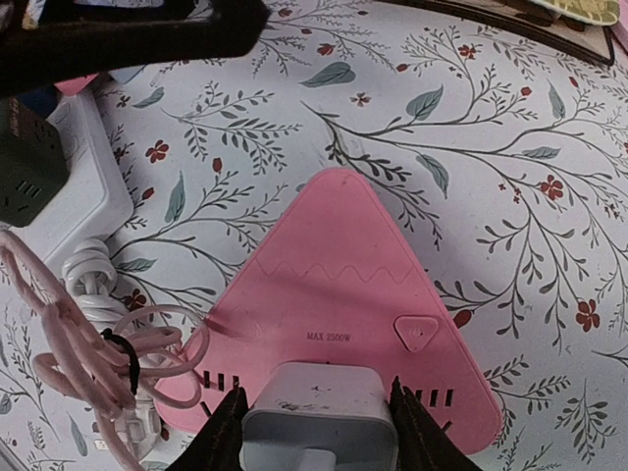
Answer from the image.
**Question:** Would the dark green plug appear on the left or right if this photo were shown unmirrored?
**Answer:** Left

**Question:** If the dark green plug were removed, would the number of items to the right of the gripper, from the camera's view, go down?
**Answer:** No

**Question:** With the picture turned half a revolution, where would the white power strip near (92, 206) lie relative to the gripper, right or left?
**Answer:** Right

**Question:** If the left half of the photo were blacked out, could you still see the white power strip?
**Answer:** No

